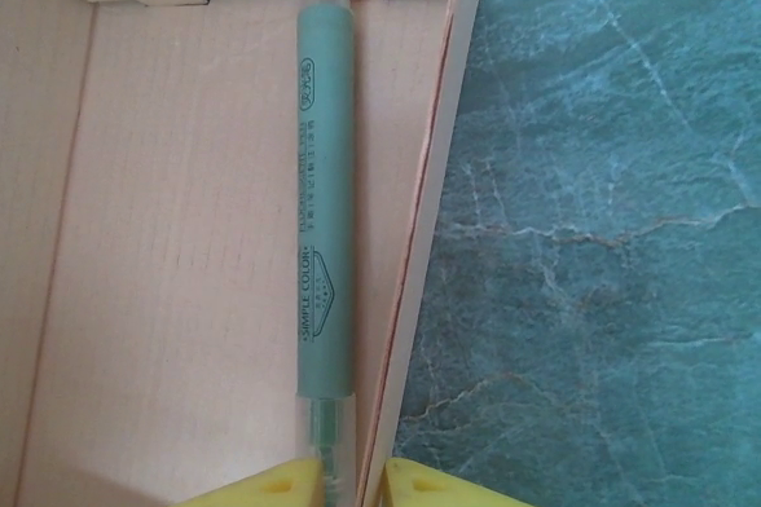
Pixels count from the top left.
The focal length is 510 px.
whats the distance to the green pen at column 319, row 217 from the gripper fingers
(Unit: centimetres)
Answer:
5.1 centimetres.
